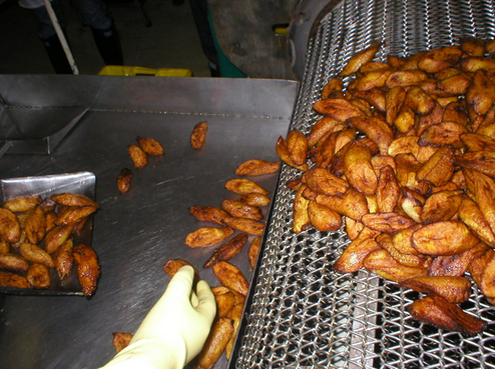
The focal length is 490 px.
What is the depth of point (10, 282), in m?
0.827
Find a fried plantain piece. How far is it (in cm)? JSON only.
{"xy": [445, 315], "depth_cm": 58.2}
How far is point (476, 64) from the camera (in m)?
0.761
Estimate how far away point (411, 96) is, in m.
0.732
